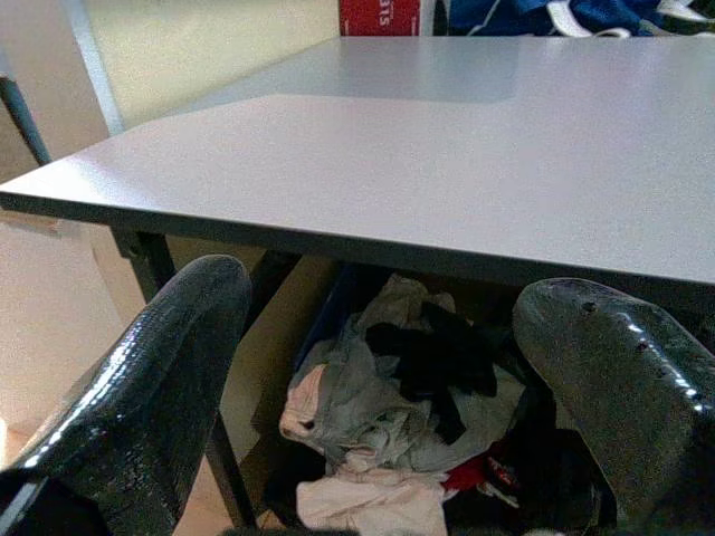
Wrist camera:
What is the depth value of the surface at (136, 135)? A rough figure will do.

15 in

What's the camera's distance to the surface at (639, 203)? A rough figure will do.

10 in

The surface at (203, 40) vs the surface at (714, 142): is the first one farther from the camera? Return a boolean.

true

How far does the surface at (687, 213) lie from the point of view of this shot? A rough figure will do.

9 in

